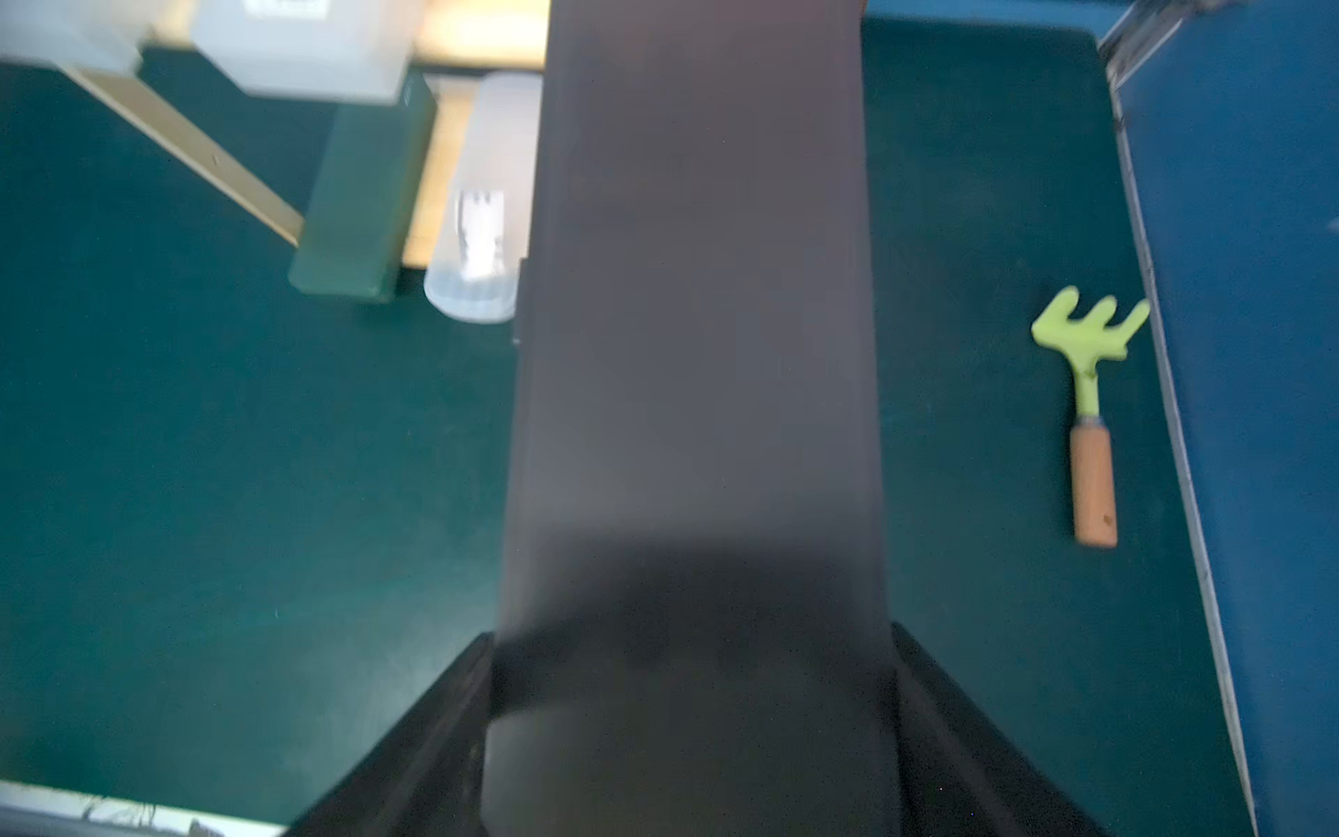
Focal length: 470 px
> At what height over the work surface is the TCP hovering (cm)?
26.9 cm
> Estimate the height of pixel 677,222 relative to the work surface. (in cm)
29.0 cm
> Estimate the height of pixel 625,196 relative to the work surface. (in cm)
29.0 cm
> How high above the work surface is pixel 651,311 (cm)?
28.7 cm
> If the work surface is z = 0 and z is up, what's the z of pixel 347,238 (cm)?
4.5 cm
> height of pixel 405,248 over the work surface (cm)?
2.3 cm
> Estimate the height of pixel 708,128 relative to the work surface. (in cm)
29.3 cm
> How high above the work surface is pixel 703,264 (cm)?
28.8 cm
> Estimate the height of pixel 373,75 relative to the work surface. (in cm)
22.5 cm
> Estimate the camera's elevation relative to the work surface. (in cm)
37.4 cm
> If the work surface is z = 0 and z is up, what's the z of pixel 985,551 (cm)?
0.0 cm
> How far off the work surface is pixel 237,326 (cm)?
0.0 cm
